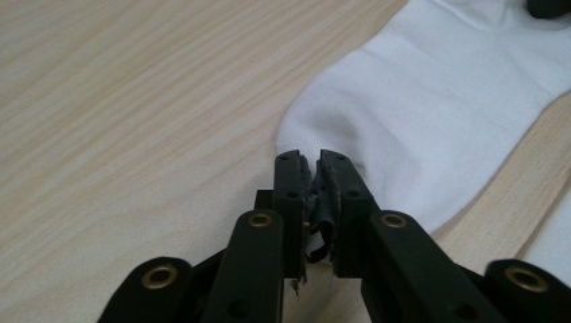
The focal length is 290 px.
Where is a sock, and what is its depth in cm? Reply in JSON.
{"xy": [424, 105], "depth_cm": 13.3}
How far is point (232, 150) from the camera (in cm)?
12.4
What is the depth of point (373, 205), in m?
0.07
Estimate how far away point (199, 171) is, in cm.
11.9
